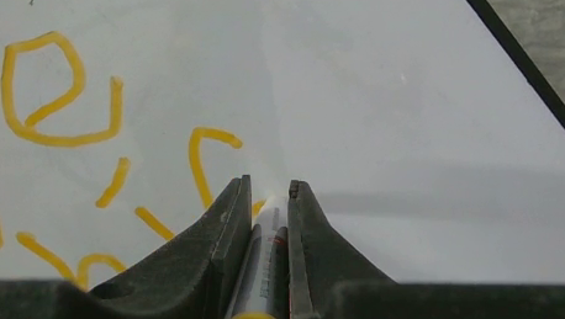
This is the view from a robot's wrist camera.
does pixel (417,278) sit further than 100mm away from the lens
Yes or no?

Yes.

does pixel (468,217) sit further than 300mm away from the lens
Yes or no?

No.

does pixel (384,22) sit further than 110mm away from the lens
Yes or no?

Yes.

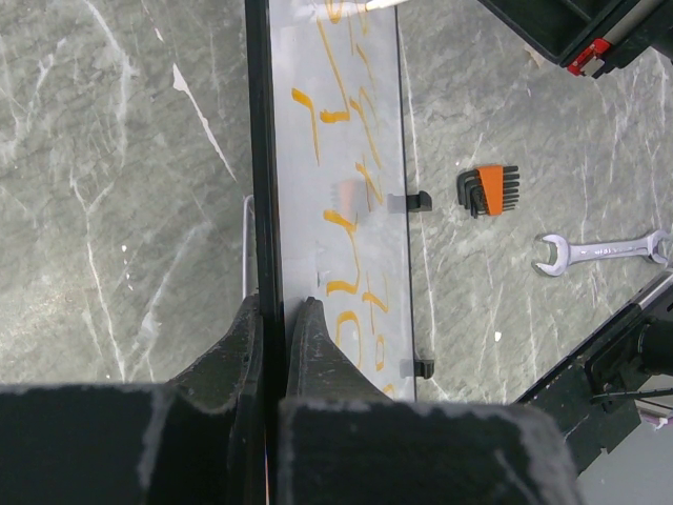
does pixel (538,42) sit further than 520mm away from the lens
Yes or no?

No.

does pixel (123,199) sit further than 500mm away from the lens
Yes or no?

No.

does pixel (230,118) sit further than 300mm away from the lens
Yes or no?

Yes.

